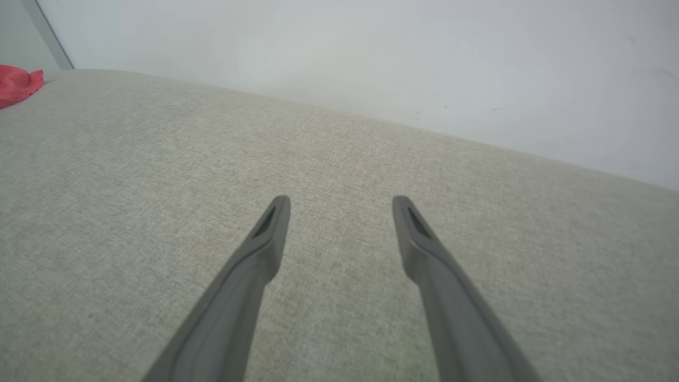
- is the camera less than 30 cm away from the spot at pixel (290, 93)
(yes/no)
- no
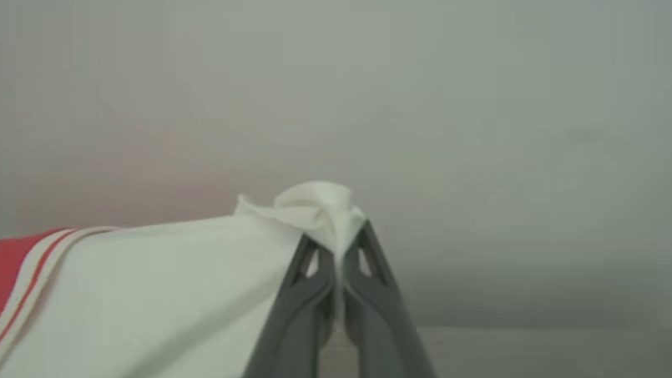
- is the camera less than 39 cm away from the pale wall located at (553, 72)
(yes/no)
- yes
